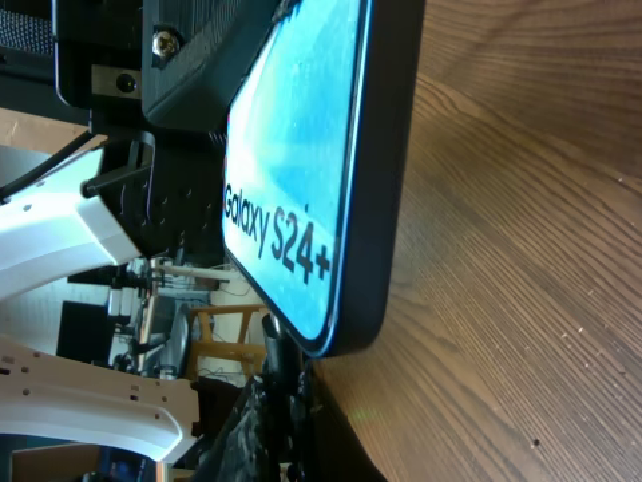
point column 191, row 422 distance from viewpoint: 15.5 inches
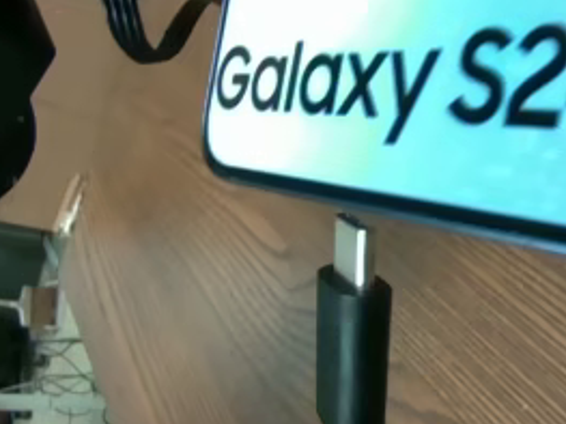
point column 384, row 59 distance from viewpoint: 2.8 inches
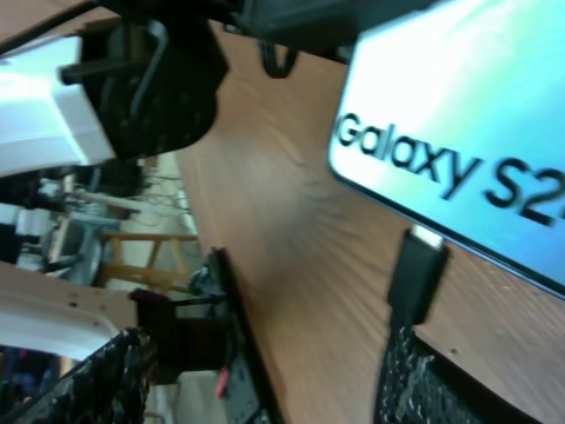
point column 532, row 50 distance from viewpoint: 2.5 inches
